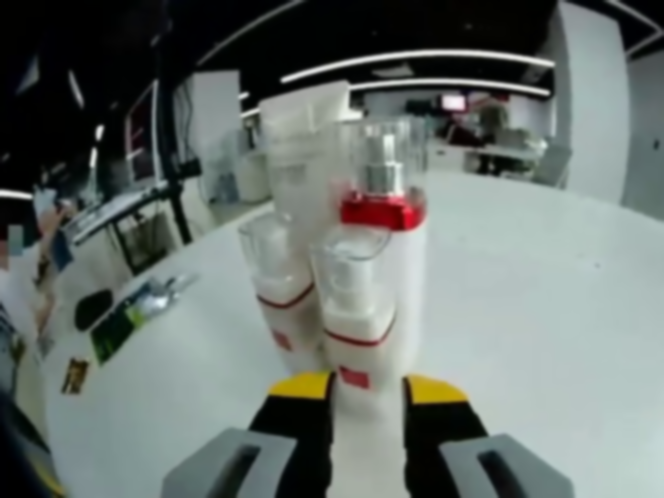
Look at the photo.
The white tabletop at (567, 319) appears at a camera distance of 161 millimeters.
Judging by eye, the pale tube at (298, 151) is 122 millimeters from the camera.
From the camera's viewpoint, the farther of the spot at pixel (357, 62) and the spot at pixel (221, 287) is the spot at pixel (357, 62).
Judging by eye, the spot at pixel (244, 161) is 3106 millimeters from the camera.
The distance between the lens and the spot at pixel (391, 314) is 105 millimeters.
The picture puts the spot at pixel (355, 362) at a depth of 105 millimeters.
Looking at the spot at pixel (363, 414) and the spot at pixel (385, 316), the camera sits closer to the spot at pixel (385, 316).
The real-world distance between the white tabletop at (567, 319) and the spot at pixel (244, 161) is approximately 3493 millimeters.
